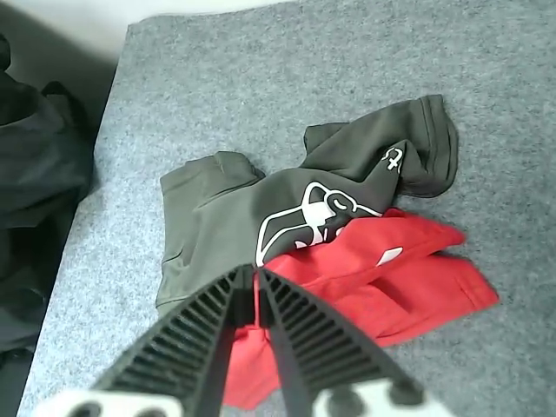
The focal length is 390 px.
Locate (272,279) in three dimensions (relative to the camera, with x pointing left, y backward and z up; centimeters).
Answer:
(0.1, -12.3, -2.2)

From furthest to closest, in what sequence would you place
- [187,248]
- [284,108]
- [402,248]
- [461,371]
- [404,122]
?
[284,108], [187,248], [404,122], [461,371], [402,248]

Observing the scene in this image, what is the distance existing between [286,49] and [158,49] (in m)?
0.180

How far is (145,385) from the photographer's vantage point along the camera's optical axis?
0.079 metres

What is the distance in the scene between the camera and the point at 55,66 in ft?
2.185

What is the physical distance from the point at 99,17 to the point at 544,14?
20.84 inches

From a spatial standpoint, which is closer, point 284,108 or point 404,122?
point 404,122

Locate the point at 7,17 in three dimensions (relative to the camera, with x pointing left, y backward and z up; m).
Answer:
(0.398, -0.576, 0.284)

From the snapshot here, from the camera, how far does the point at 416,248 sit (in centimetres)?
28.3

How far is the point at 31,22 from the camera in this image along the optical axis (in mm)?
577

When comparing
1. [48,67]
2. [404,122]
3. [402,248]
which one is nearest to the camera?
[402,248]

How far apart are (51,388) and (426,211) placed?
0.419 m

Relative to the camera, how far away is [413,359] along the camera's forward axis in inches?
12.08

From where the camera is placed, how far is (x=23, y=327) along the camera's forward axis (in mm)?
756

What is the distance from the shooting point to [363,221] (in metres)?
0.302

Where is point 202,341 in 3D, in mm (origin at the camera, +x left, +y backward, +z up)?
(17, -93, -31)

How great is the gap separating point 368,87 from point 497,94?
0.370 ft

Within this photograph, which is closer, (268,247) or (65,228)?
(268,247)

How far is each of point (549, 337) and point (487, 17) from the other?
28.4cm

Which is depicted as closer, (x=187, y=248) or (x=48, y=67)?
(x=187, y=248)

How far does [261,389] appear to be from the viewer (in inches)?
11.89

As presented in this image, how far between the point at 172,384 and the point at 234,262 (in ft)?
0.718

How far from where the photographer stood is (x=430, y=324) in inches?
11.79
